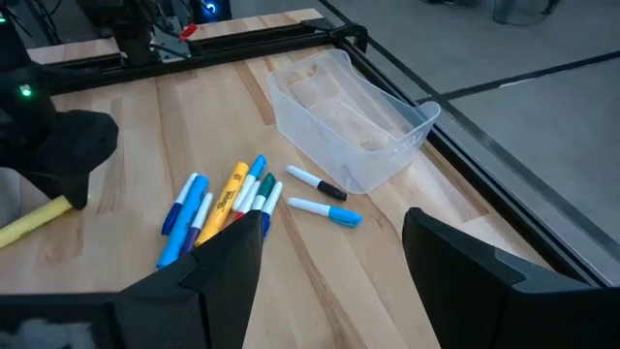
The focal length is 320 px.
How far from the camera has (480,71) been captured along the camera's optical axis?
7.272ft

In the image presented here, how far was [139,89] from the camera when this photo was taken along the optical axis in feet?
1.720

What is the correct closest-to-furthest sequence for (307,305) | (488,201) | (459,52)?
1. (307,305)
2. (488,201)
3. (459,52)

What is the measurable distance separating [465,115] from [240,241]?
207.3 centimetres

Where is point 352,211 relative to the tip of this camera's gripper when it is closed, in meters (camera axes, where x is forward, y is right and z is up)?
(0.259, 0.041, -0.026)

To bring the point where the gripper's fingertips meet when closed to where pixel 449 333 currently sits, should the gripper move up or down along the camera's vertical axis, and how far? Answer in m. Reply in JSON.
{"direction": "down", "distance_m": 0.022}

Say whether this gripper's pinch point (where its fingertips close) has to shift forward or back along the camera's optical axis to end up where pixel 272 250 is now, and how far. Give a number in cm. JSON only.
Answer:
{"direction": "forward", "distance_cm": 22.3}

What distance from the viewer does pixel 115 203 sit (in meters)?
0.369

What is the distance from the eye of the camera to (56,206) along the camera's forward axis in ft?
1.149

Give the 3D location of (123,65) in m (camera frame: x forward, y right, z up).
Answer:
(0.536, -0.315, 0.185)

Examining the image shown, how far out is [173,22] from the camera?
580mm

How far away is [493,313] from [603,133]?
2411mm

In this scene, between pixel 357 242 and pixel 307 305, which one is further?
pixel 357 242

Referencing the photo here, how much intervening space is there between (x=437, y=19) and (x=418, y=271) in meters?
3.241

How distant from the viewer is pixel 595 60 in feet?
7.748

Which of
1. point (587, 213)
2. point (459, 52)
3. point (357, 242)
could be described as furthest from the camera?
point (459, 52)

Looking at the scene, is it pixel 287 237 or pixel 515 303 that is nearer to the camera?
pixel 515 303

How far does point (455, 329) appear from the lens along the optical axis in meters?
0.077

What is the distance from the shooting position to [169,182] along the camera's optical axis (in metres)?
0.391

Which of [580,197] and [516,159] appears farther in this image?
[516,159]

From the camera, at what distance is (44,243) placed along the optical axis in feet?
1.087

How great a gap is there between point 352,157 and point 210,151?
7.84 inches

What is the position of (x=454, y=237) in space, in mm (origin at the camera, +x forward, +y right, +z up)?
(84, 39, -17)

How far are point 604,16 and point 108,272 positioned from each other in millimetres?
4131

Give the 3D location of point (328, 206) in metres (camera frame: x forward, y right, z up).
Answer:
(0.360, 0.024, -0.037)

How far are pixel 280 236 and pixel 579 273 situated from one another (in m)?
0.296

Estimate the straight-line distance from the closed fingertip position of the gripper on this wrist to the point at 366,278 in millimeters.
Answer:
227
